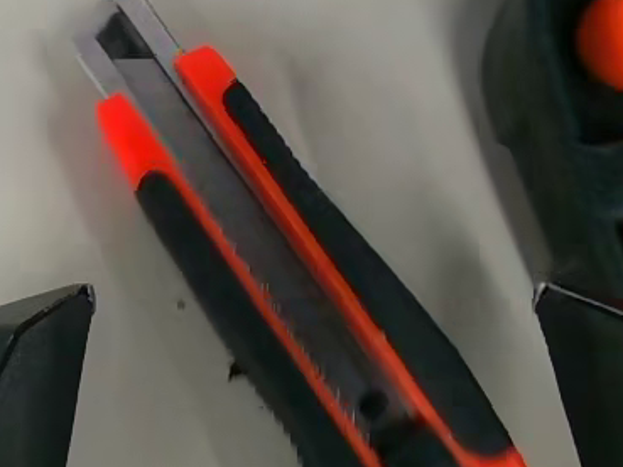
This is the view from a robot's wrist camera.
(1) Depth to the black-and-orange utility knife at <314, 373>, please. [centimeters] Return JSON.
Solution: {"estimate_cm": 10.4}
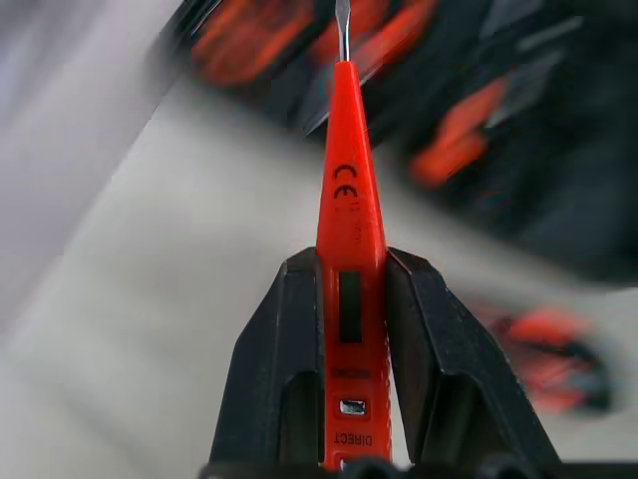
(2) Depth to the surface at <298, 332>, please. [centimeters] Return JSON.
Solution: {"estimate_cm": 6.4}
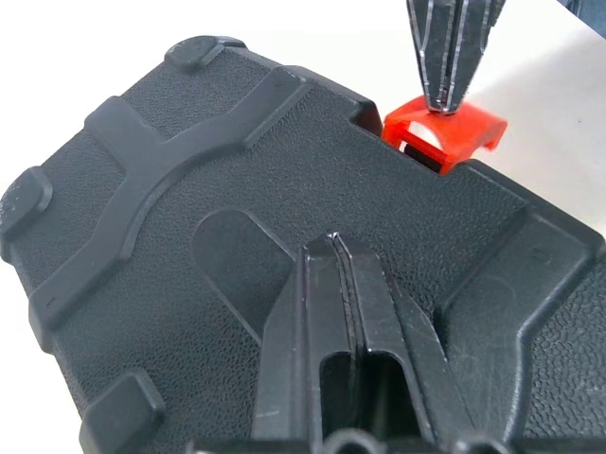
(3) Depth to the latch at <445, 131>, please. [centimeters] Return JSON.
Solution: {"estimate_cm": 11.6}
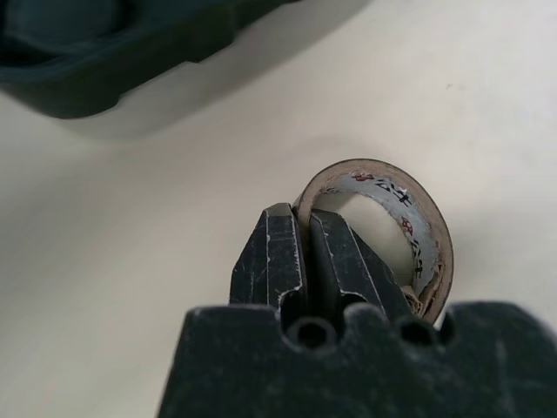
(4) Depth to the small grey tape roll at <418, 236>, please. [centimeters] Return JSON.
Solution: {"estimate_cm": 10.5}
